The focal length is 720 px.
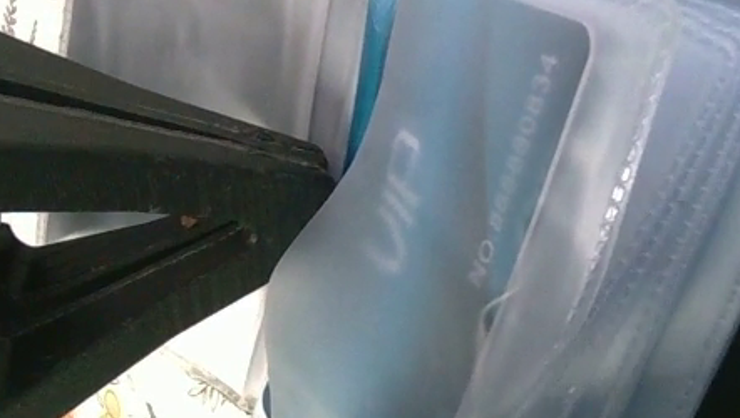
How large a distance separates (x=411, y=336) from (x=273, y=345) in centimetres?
3.3

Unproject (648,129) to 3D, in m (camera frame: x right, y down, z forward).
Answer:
(0.032, -0.009, 0.081)

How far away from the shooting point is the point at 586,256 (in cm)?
8.4

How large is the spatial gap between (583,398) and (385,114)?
1.89 inches

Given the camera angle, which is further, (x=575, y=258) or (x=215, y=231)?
(x=215, y=231)

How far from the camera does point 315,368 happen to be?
0.369ft

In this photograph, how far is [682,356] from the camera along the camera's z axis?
0.281 feet

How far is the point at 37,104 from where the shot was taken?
3.92 inches

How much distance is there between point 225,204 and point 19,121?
0.031 metres

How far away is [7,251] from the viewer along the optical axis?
0.129 meters

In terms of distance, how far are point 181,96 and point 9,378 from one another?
62mm

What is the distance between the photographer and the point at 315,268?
0.378ft

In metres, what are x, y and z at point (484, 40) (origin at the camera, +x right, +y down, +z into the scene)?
(0.015, -0.022, 0.093)

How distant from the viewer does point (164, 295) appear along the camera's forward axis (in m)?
0.117

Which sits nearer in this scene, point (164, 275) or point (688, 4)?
point (688, 4)

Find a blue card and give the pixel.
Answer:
(456, 196)

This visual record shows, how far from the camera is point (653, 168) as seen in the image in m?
0.082

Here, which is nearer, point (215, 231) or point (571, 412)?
point (571, 412)
